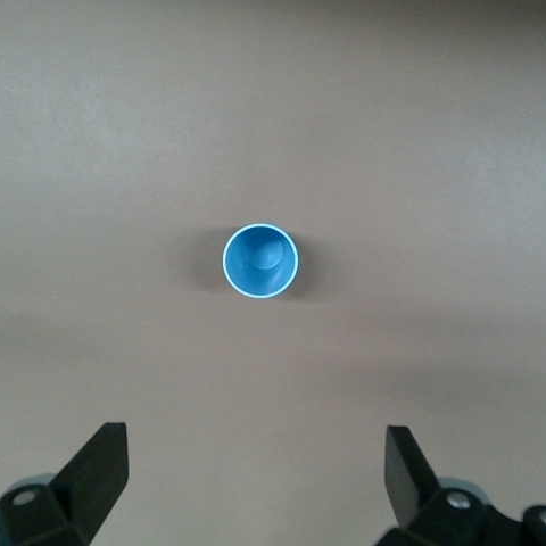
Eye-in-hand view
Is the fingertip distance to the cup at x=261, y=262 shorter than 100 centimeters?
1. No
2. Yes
2
